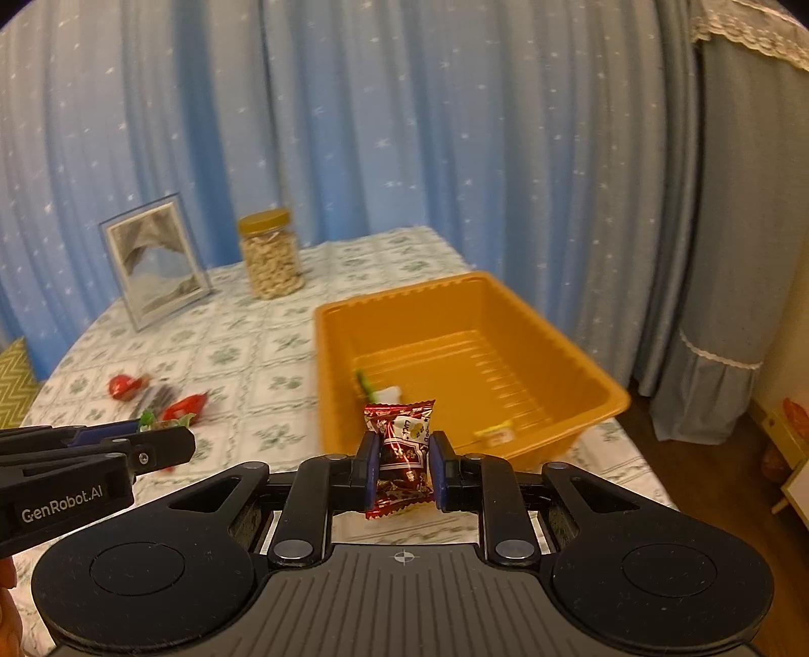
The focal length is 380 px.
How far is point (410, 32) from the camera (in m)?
0.64
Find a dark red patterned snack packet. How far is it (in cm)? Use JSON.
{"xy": [402, 458], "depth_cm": 13.3}
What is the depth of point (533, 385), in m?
0.34
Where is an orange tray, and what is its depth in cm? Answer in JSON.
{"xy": [324, 364], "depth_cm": 32.4}
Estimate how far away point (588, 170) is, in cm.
93.1
